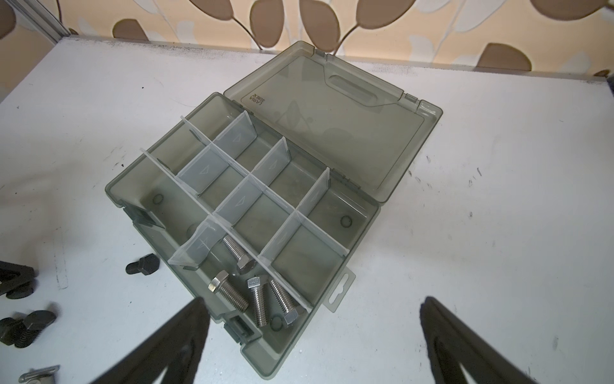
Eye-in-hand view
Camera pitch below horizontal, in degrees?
66°
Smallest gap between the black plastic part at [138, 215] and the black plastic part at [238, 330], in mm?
152 mm
